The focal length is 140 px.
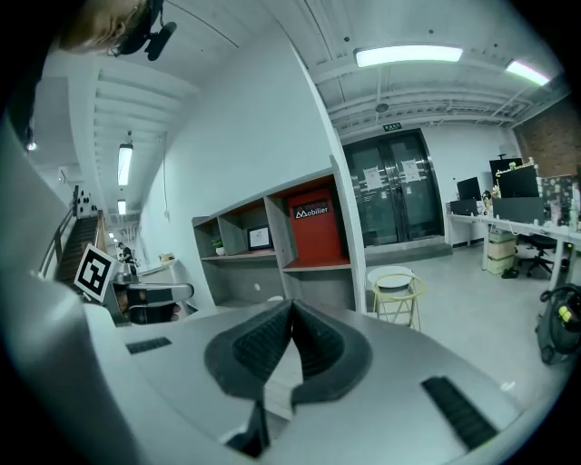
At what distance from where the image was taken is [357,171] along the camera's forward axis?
279.0 centimetres

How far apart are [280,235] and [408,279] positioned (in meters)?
1.318

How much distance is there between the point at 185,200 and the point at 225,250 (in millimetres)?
897

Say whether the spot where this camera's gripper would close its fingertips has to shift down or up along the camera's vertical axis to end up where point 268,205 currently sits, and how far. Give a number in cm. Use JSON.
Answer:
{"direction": "up", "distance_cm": 14.9}

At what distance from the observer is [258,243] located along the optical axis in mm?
668

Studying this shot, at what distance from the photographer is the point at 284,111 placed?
538 mm

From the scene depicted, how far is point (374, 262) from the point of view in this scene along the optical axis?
8.975 feet

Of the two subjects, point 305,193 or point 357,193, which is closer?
point 305,193

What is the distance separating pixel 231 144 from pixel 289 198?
57.0 centimetres

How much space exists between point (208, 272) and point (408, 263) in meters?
3.221

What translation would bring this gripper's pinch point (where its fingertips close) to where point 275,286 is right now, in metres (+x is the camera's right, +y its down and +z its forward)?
(-0.088, 0.238, 0.595)

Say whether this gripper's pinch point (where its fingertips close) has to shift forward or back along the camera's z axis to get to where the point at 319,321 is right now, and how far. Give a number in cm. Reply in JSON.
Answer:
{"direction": "back", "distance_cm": 3.1}

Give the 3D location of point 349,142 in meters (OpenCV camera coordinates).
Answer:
(1.263, -2.041, 2.653)

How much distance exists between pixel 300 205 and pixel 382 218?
295.5cm

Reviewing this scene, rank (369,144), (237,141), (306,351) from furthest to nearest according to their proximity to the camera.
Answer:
1. (369,144)
2. (237,141)
3. (306,351)

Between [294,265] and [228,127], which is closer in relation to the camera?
[294,265]

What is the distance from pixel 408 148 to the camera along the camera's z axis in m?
2.199

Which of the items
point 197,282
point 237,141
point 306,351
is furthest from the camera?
point 197,282

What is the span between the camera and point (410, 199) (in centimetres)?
239.3

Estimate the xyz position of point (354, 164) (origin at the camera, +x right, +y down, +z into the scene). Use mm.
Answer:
(1393, -1534, 2785)

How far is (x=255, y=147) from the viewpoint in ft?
2.079

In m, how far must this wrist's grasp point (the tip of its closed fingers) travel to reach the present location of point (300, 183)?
0.372

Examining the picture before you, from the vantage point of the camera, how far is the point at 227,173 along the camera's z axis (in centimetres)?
75.0

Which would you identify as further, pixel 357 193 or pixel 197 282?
pixel 357 193

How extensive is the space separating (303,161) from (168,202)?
71.24 inches

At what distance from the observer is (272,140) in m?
0.585

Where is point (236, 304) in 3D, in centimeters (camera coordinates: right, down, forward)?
(-37.9, 48.6, 81.6)
